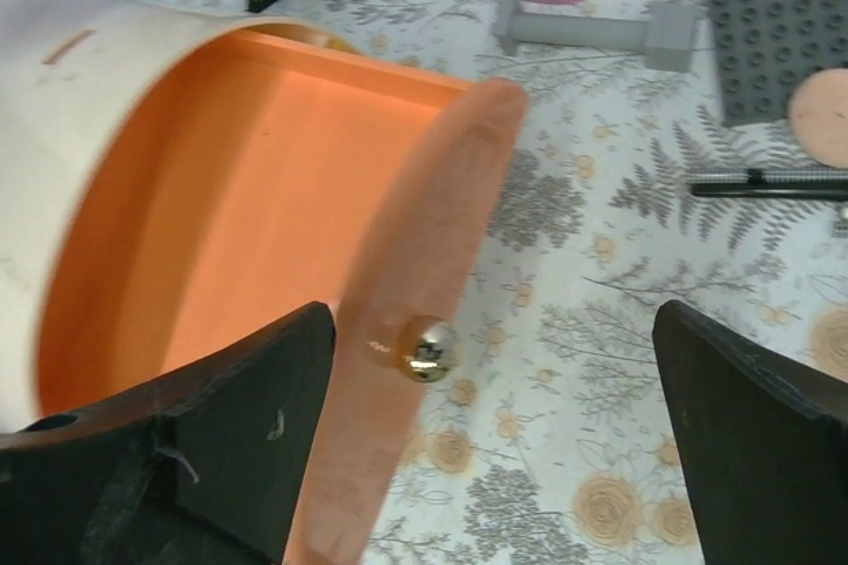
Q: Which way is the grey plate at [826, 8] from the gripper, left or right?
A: Right, no doubt.
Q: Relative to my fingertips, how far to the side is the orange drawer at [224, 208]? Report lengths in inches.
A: 4.7 in left, more or less.
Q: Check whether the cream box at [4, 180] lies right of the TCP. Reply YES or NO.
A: NO
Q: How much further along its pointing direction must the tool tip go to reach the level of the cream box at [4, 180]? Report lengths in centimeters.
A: Roughly 6.6 cm.
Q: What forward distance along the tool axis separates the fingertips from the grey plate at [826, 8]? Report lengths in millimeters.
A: About 271 mm along the axis.
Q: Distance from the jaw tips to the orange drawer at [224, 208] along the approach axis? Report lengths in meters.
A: 0.099 m.
